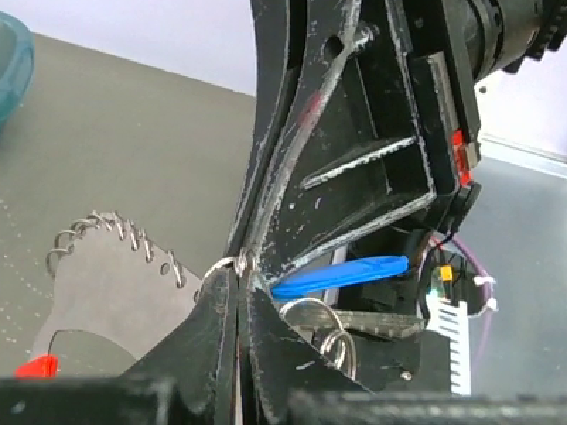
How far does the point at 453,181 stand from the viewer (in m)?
0.201

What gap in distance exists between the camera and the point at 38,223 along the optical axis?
1.585 ft

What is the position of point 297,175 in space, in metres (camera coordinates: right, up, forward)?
(0.004, 0.012, 0.177)

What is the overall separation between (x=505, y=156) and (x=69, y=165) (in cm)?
54.1

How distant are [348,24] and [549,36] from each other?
164 mm

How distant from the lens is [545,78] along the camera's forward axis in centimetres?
70.9

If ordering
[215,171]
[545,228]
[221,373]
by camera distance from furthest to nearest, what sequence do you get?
[545,228] > [215,171] > [221,373]

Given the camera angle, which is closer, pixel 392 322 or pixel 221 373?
pixel 221 373

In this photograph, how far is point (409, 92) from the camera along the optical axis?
7.64 inches

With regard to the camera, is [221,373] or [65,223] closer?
[221,373]

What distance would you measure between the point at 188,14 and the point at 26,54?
25.7cm

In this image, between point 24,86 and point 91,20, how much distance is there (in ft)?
0.981

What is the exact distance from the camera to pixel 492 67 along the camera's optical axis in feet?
0.813

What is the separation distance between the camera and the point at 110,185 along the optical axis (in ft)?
1.782

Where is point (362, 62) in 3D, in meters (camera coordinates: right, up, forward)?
(0.028, 0.053, 0.198)

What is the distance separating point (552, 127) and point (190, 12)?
500mm

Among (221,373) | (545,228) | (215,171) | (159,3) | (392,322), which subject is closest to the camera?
(221,373)

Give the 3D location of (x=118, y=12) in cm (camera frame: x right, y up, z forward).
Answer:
(-23.3, 28.2, 75.9)

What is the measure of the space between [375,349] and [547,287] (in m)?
0.219

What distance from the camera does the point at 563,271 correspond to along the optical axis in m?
0.588

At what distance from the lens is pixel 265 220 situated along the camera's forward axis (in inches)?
6.67

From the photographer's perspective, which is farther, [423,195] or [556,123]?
[556,123]

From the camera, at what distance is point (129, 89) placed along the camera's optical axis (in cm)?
68.6
